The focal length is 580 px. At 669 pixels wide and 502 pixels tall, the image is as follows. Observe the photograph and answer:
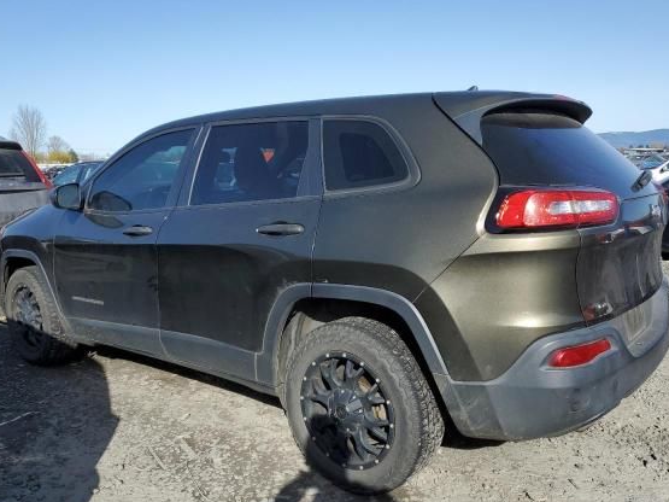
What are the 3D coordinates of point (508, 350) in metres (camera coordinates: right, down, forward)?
(0.66, 0.38, 2.19)

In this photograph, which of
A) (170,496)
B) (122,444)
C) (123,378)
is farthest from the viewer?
(123,378)

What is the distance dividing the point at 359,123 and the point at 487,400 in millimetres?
1357

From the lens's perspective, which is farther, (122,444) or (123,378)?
(123,378)

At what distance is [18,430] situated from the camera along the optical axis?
10.9 feet

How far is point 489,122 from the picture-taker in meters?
2.49

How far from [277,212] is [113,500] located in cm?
153

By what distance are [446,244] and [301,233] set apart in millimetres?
741

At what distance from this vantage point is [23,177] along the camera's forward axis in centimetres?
698

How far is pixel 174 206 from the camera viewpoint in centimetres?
335

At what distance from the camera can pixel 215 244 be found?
3.03 metres

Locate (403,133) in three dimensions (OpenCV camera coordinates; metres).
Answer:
(0.30, -0.52, 2.55)

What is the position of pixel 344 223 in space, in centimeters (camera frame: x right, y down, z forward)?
(4, -12, 258)

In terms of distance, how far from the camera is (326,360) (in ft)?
8.76

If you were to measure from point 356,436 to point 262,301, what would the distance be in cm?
79

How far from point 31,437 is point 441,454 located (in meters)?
2.27

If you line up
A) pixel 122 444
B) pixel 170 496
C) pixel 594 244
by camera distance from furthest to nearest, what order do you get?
pixel 122 444
pixel 170 496
pixel 594 244

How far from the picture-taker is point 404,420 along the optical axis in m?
2.42

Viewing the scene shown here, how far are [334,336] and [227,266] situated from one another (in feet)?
2.38

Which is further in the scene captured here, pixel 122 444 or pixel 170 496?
pixel 122 444

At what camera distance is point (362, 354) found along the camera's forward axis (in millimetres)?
2513

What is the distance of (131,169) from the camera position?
3775mm
